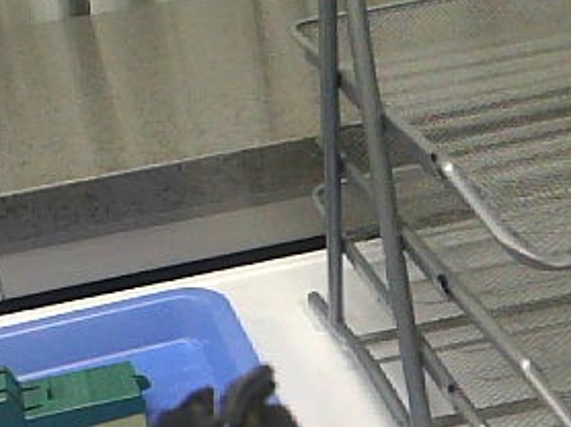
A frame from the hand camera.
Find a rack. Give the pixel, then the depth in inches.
(x=549, y=103), 22.6 inches
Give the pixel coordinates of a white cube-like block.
I can't see the white cube-like block here.
